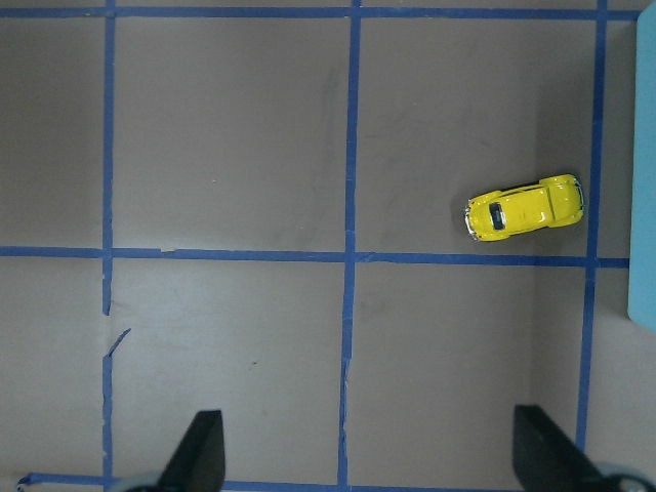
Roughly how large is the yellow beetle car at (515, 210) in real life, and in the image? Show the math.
Real size ≈ 11.2 cm
Edges: (465, 222), (582, 196)
Size in pixels = √((582 − 465)² + (222 − 196)²) = 120 px
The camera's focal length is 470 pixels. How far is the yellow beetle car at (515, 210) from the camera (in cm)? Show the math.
Depth = focal length × real size ÷ size in pixels = 470 × 11.2 ÷ 120 = 43.9 cm
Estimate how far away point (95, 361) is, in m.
0.489
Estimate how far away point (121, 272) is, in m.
0.482
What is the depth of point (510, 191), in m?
0.446
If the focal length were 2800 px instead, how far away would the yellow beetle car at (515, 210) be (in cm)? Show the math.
Depth = focal length × real size ÷ size in pixels = 2800 × 11.2 ÷ 120 = 261.3 cm
